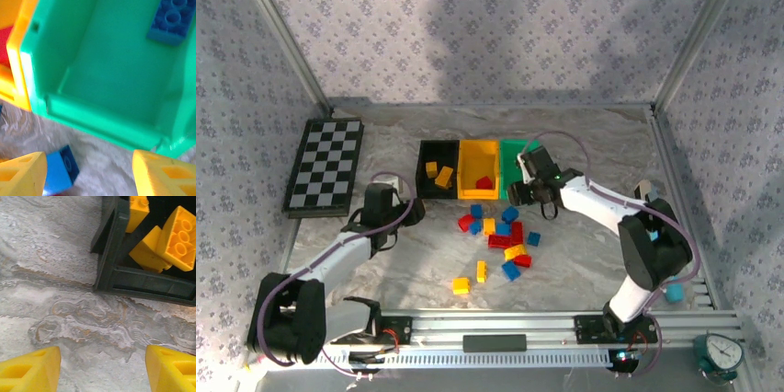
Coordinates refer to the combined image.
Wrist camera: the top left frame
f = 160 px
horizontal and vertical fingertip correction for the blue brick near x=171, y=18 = right: 74 mm / up: 76 mm
